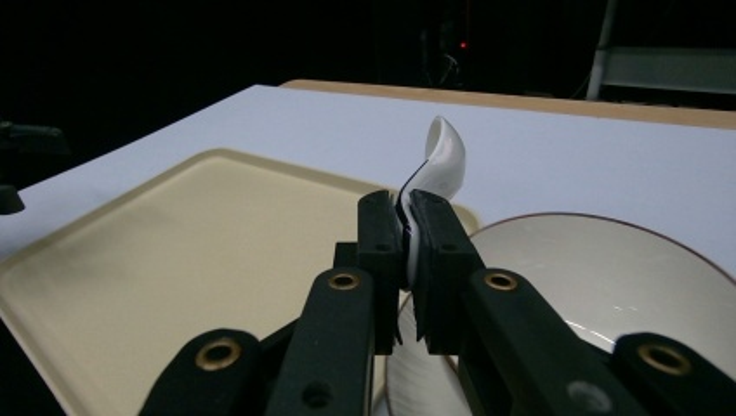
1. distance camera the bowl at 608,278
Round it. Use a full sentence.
As far as I can tell, the bowl at 608,278 is 18 centimetres from the camera.
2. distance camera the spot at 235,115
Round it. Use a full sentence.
As far as I can tell, the spot at 235,115 is 62 centimetres from the camera.
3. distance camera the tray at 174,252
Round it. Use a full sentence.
As far as I can tell, the tray at 174,252 is 34 centimetres from the camera.
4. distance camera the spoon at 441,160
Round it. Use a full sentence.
As far as I can tell, the spoon at 441,160 is 15 centimetres from the camera.
